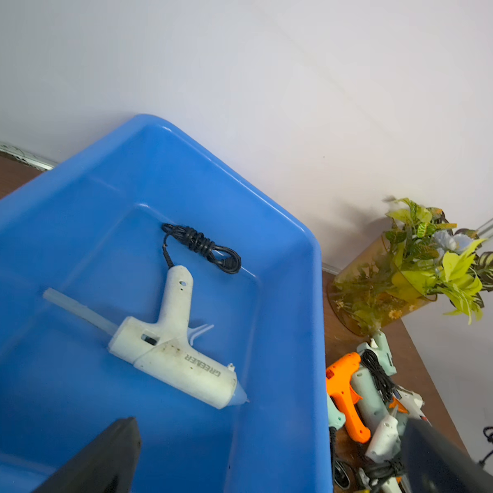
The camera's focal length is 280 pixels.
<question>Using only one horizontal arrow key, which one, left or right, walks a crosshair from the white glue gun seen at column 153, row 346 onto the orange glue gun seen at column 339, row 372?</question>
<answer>Right</answer>
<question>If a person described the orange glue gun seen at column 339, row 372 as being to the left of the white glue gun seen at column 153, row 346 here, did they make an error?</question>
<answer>Yes</answer>
